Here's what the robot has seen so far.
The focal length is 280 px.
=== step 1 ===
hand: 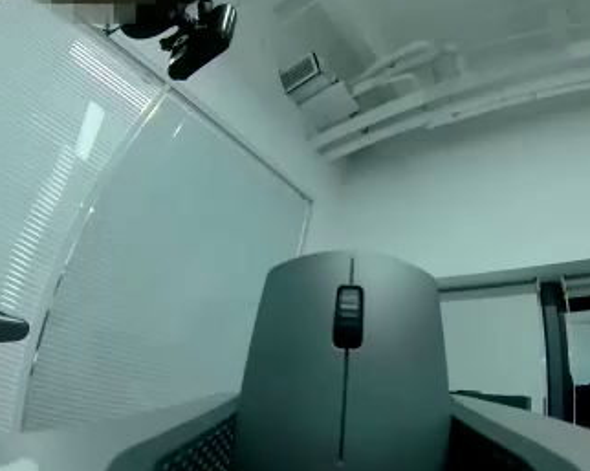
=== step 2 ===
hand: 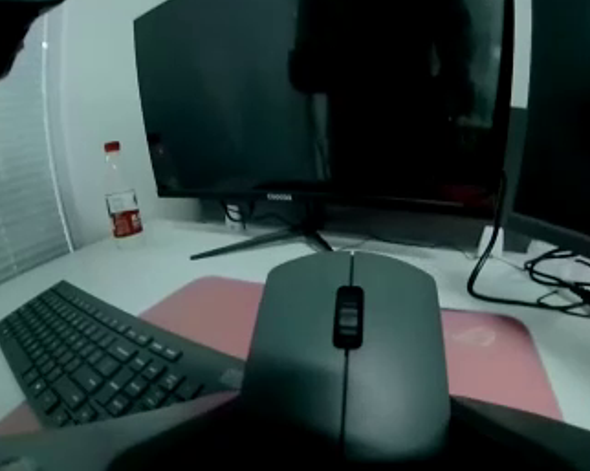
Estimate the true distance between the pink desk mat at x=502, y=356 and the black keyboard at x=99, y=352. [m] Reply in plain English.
roughly 0.37 m

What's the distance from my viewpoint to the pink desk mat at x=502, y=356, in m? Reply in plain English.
The pink desk mat at x=502, y=356 sits about 0.19 m away.

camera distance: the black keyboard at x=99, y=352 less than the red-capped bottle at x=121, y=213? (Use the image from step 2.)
yes

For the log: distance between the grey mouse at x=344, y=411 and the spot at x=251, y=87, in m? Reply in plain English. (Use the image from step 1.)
Roughly 1.98 m in a straight line.

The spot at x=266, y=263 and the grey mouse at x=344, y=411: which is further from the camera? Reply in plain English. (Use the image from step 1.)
It's the spot at x=266, y=263.

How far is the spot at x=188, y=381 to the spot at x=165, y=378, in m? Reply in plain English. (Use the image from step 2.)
Close to 0.02 m.

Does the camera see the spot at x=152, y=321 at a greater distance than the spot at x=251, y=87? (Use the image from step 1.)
no

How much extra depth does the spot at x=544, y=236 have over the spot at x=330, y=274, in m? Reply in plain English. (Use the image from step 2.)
Looks like 0.05 m.

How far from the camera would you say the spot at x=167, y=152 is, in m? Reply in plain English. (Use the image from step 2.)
Approximately 0.52 m.

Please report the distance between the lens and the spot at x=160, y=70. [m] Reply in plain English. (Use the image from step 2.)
Depth: 0.45 m.

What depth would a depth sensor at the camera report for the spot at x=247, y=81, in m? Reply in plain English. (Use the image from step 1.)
Maybe 1.73 m.

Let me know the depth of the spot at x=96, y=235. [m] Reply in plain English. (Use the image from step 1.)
It's 1.03 m away.

